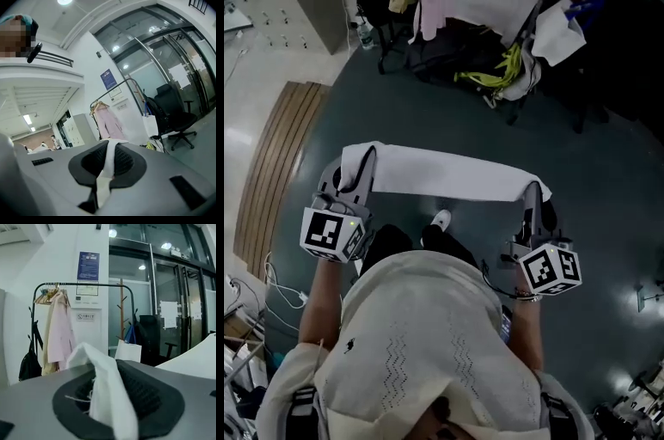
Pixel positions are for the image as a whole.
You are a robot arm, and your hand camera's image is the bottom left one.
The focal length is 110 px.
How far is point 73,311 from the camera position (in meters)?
1.417

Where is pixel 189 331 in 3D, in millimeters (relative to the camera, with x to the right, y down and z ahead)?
(1899, 71, 2146)

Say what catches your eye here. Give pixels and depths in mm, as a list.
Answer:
- clothes rack [99, 285]: 1029 mm
- pink garment [60, 335]: 826 mm

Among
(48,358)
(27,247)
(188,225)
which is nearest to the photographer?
(48,358)

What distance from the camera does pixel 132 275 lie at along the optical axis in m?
1.894

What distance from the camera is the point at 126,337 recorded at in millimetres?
1153

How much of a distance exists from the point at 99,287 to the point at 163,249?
1.899 meters

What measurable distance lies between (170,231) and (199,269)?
1463 millimetres

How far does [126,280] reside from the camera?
184.0 cm

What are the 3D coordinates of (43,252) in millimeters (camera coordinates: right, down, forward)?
(-1015, -1142, 1197)

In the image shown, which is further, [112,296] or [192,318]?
[192,318]

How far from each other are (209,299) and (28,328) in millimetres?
4291

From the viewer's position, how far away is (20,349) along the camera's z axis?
1.362 m

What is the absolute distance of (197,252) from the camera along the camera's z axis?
1996 millimetres

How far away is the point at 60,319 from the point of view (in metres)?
0.846

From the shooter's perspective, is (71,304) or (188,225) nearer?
(71,304)

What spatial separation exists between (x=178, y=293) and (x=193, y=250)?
6.035ft

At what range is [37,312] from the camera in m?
1.307
